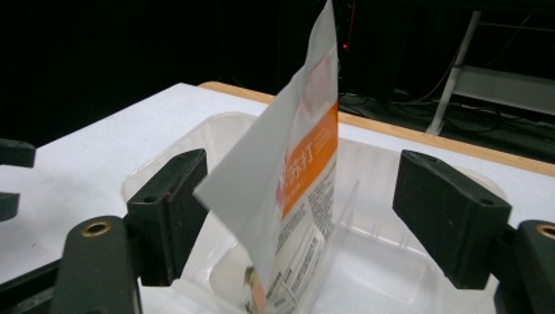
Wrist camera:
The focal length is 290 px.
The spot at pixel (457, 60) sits 130.7cm from the camera.
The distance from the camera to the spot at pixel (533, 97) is 127.0cm.
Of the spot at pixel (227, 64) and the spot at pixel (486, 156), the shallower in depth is the spot at pixel (486, 156).
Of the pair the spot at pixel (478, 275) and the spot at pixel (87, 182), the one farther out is the spot at pixel (87, 182).
